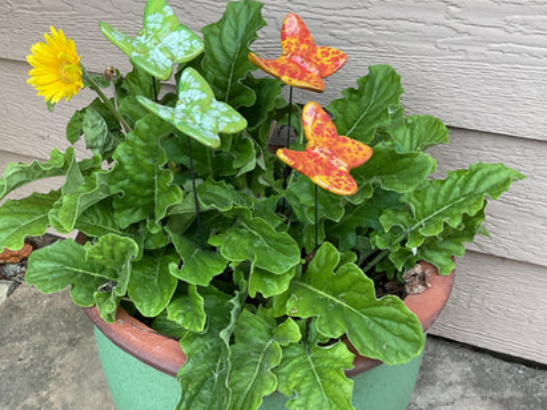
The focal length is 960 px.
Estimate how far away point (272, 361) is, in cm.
83.7
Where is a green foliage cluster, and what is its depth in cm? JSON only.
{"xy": [245, 232], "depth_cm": 88.4}
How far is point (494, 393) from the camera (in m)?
1.23
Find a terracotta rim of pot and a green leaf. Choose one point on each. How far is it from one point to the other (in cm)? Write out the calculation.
Terracotta rim of pot: at (175, 356), depth ≈ 87.3 cm
Green leaf: at (206, 372), depth ≈ 85.9 cm
Offset across the image ≈ 3.2 cm
Depth offset = 87.3 − 85.9 = 1.4 cm
Straight-line distance = √(offset across the image² + depth offset²) = √(3.2² + 1.4²) = 3.5 cm
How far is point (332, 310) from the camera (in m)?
0.85
